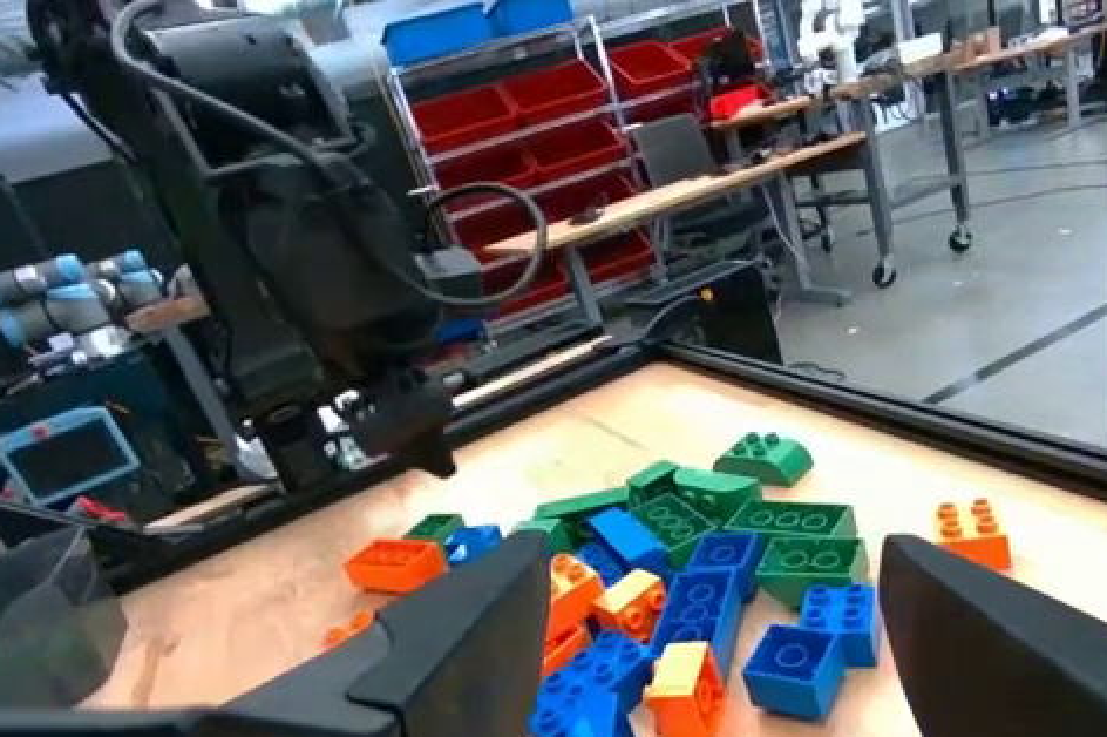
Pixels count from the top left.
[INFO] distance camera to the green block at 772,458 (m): 0.50
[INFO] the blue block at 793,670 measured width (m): 0.04
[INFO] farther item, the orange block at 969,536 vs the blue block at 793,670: orange block
